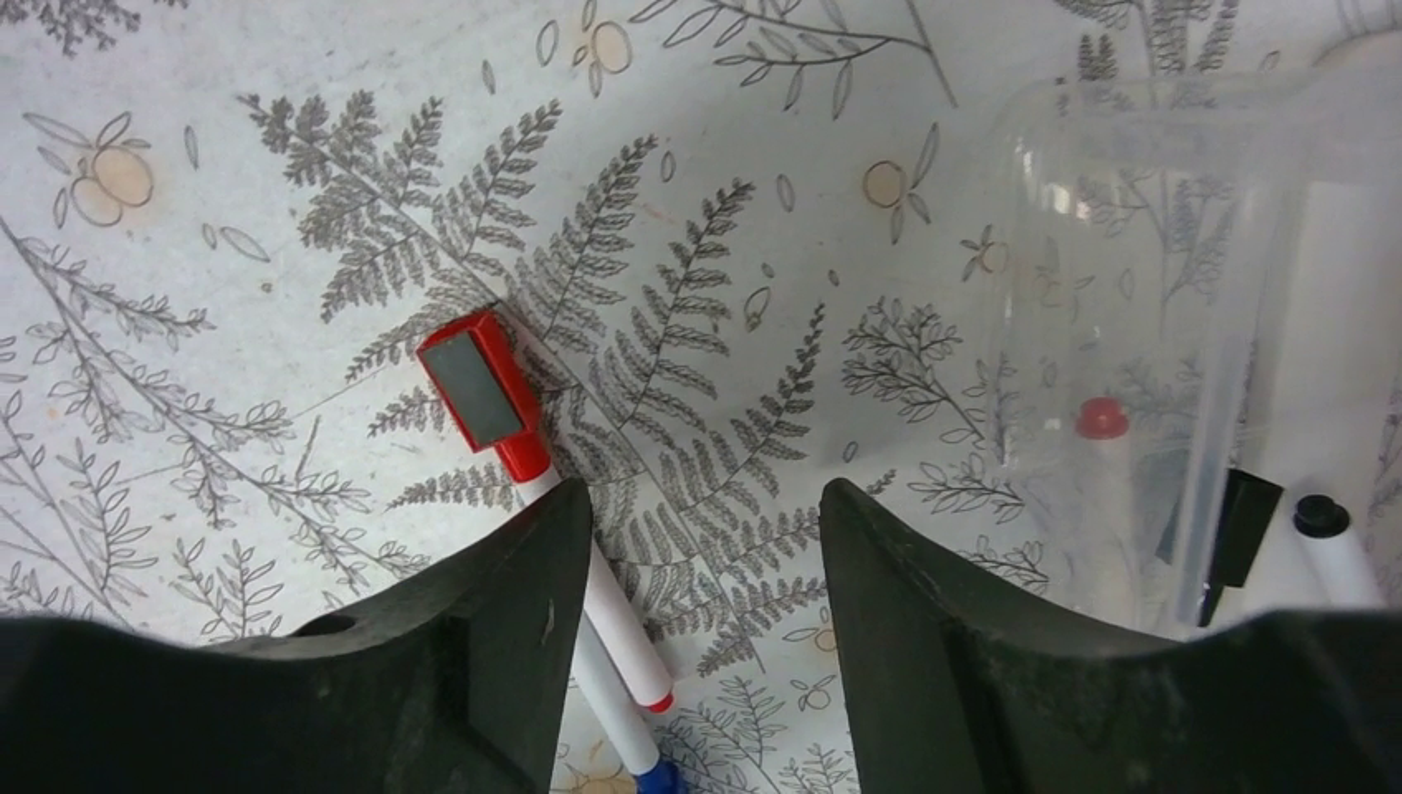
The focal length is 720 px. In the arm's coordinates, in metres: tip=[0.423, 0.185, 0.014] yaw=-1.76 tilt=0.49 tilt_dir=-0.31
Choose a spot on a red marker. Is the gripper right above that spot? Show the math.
Red marker: at (465, 351)
Going straight down, the gripper lands at: (701, 470)
Error right in the image ≈ -0.044 m
Error up in the image ≈ 0.032 m
Image right, in the arm's axes = (cos(yaw), sin(yaw)) = (cos(-1.76), sin(-1.76)) = (-0.188, -0.982)
Image up, in the arm's axes = (-sin(yaw), cos(yaw)) = (0.982, -0.188)
Move = error right × image right + error up × image up = -0.044 × (-0.188, -0.982) + 0.032 × (0.982, -0.188) = (0.040, 0.037) m
Goal = tip + move = (0.423, 0.185) + (0.040, 0.037) = (0.463, 0.222) m
Length of the move = √(0.040² + 0.037²) = 0.054 m
Lined up (within 0.02 m)? 0.054 ≥ 0.02, so no
